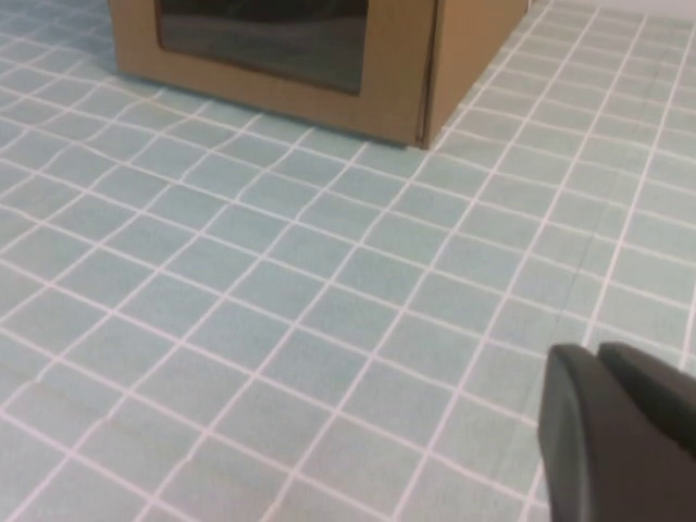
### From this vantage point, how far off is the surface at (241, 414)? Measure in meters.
approx. 0.321m

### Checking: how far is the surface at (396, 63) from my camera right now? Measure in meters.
approx. 0.456m

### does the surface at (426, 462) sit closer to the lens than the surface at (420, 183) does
yes

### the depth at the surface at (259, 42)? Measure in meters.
approx. 0.502m

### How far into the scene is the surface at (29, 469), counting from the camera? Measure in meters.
approx. 0.299m

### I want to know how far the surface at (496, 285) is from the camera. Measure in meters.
approx. 0.389m

